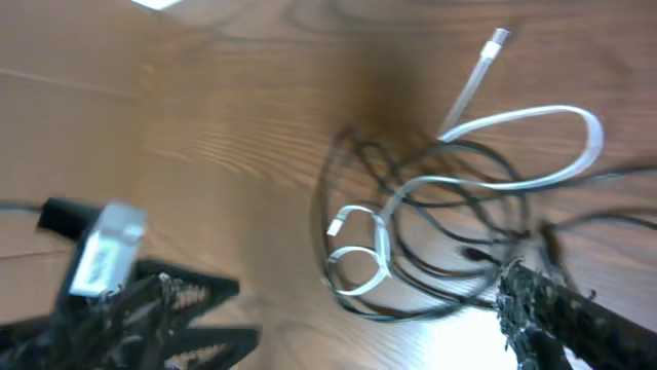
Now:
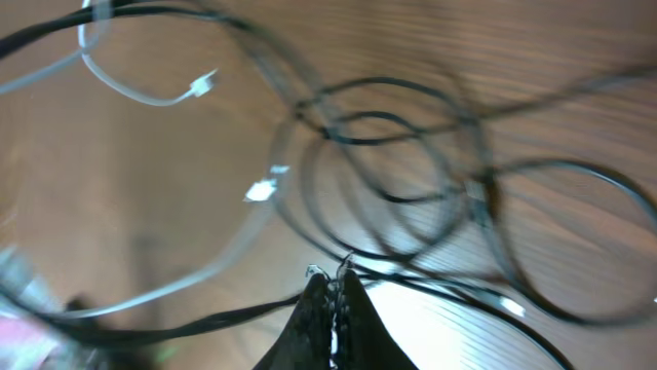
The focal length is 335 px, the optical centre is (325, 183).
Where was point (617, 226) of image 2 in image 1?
out of view
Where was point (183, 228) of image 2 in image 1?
[280, 291]
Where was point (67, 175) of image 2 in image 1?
[175, 256]
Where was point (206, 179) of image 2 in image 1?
[296, 246]
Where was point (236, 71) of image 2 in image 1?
[310, 156]
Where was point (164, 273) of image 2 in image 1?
[267, 333]
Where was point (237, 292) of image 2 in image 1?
[335, 342]
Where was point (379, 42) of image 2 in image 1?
[424, 121]
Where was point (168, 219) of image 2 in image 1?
[266, 284]
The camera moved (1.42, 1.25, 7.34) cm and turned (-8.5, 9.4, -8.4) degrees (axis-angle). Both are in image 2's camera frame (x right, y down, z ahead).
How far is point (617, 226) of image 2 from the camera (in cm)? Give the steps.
In image 1: out of view, so can't triangulate
Depth ≈ 19.8 cm
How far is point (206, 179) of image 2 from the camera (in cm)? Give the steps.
In image 1: (296, 246)
Lens distortion: small
With the camera's turn undone = (296, 246) rotated by (8.5, -9.4, 8.4) degrees = (235, 188)
Parallax in x = 235 − 206 = 29 px
Pixels from centre = 235 − 325 = -90 px
Depth = (focal length × move right − pixels from centre × move ahead) ÷ parallax = (335 × 1.42 − (-90) × 7.34) ÷ 29 = (475.7 − (-660.6)) ÷ 29 = 1136.3 ÷ 29 = 39.2 cm
